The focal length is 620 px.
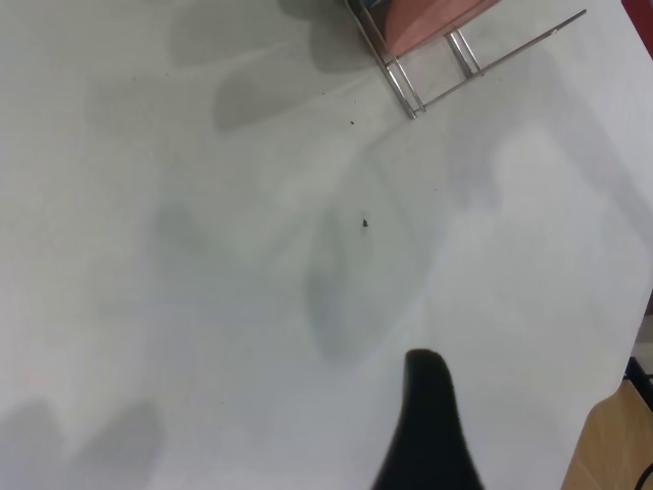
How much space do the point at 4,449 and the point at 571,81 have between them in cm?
53.9

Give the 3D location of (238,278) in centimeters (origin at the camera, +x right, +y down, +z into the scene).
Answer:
(-4.7, 1.3, 31.0)

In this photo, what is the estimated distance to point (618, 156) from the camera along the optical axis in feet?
2.010

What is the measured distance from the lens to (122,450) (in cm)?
25.9

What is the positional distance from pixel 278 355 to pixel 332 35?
20.4 cm

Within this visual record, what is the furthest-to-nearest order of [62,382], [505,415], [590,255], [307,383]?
[590,255] > [505,415] > [307,383] > [62,382]

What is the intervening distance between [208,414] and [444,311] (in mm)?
177

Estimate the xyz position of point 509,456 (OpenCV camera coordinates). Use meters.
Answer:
(0.115, 0.134, 0.413)

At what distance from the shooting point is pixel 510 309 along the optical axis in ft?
1.472

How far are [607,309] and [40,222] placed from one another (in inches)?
17.81

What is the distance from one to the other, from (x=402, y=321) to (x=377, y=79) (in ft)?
0.520

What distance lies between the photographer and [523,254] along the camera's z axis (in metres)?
0.474

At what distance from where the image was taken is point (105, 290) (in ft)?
0.880

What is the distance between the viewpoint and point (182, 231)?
297 mm

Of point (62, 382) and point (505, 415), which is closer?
point (62, 382)

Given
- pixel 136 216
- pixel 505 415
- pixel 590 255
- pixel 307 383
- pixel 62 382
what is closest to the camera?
pixel 62 382

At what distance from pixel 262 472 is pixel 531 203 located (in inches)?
12.13

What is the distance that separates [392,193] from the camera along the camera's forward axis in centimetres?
39.5

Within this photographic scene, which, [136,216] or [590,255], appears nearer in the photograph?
[136,216]

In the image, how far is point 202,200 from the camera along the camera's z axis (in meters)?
0.307

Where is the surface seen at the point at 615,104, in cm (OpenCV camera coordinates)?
(28.3, -14.8, 63.2)

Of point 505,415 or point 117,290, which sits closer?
point 117,290

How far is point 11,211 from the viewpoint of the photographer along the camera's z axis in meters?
0.252
